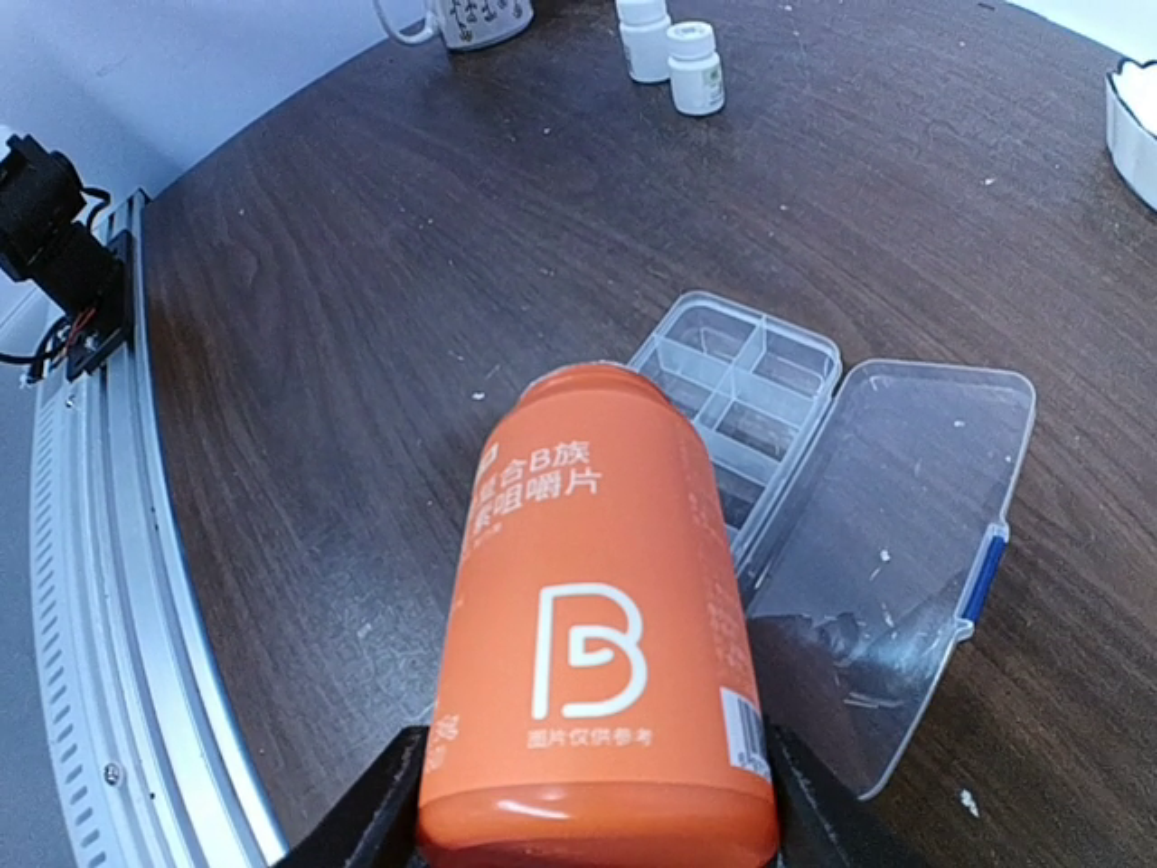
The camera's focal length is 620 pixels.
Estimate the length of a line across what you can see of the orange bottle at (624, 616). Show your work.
Real size: about 4.5 cm
Edge pixels: (451, 616), (742, 616)
Size in pixels = 742 - 451 = 291 px
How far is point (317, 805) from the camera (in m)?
0.168
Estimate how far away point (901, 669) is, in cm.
15.3
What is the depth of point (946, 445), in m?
0.185
